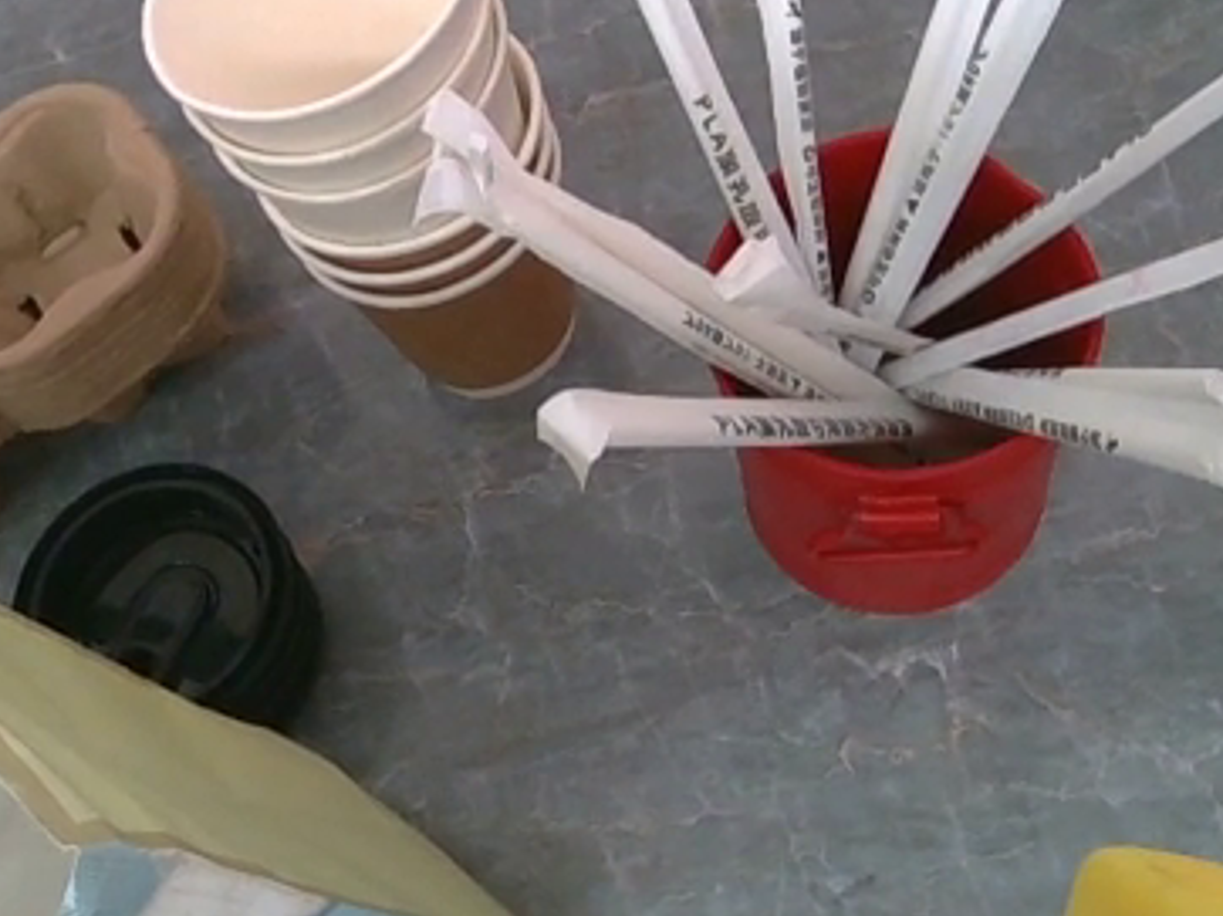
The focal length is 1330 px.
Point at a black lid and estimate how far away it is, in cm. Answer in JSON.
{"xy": [170, 572], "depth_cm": 43.1}
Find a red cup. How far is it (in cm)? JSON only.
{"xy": [876, 539], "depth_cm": 33.3}
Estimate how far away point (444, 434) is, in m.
0.47
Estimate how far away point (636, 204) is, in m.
0.49
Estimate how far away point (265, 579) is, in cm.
40.4
